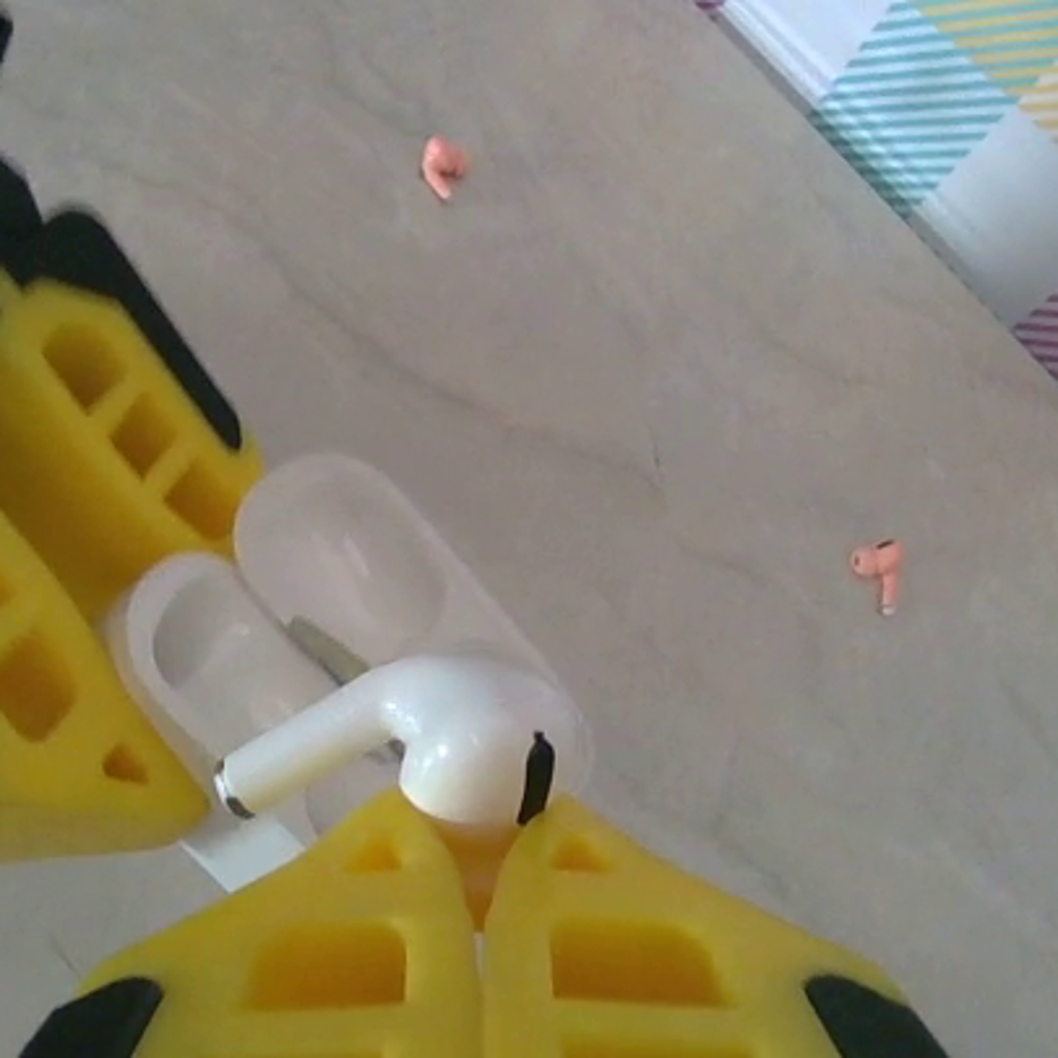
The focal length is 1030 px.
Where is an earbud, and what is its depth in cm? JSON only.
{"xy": [436, 754], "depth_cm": 8.5}
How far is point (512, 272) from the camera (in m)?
0.475
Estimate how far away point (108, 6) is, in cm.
48.1
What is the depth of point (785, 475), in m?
0.464
